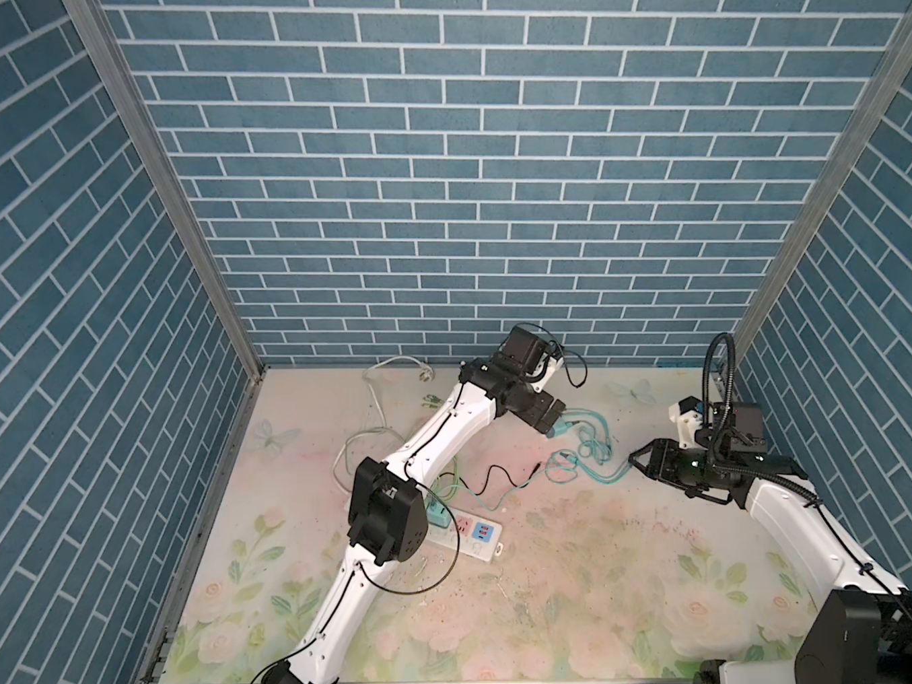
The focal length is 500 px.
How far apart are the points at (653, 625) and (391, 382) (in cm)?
75.8
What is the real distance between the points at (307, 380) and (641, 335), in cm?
82.6
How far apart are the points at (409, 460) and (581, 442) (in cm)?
56.2
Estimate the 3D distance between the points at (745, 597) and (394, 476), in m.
0.684
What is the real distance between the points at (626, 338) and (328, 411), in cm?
74.0
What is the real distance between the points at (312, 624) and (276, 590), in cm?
26.8
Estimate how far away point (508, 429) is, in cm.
111.9
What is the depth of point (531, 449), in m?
1.082
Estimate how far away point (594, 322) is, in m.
1.179
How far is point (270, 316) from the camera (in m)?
1.166
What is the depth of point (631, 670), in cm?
80.4
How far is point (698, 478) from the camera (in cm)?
73.8
